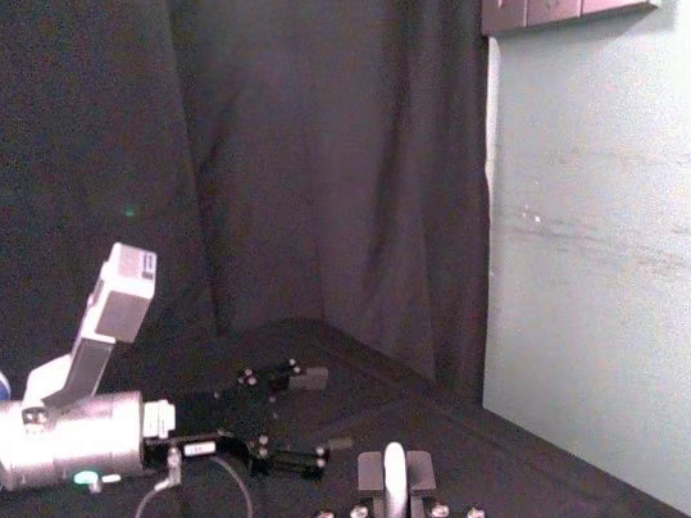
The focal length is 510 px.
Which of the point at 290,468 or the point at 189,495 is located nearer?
the point at 290,468

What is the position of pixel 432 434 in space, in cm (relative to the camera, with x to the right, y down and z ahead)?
(9.7, 19.6, 55.4)

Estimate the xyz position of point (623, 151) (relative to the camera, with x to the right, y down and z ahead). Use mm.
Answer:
(398, -153, 712)

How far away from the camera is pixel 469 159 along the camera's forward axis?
2.869ft

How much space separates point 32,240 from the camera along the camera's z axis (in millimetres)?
695

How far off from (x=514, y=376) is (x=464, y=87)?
0.53 meters

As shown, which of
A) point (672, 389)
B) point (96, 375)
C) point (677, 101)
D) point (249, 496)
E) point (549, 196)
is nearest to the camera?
point (96, 375)

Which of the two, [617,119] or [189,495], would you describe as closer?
[189,495]

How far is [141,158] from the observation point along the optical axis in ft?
2.38

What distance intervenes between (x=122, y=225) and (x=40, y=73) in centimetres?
21.4

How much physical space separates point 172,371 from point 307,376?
1.247 ft

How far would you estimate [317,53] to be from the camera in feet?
2.59

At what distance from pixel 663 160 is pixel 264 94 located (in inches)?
22.62

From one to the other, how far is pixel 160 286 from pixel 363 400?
373mm

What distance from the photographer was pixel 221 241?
2.676 feet

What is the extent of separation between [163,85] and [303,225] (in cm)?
29.9

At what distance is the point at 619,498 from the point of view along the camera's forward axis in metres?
0.44

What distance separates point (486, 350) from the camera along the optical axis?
97.7 centimetres

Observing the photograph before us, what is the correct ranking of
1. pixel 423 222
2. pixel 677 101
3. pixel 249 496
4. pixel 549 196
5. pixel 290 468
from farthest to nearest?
pixel 423 222
pixel 549 196
pixel 677 101
pixel 249 496
pixel 290 468

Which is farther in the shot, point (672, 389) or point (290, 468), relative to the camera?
point (672, 389)

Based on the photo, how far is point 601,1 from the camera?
668 mm

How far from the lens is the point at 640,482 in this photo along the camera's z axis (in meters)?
0.76

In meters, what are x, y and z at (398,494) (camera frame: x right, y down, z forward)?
(0.015, 0.067, 0.141)
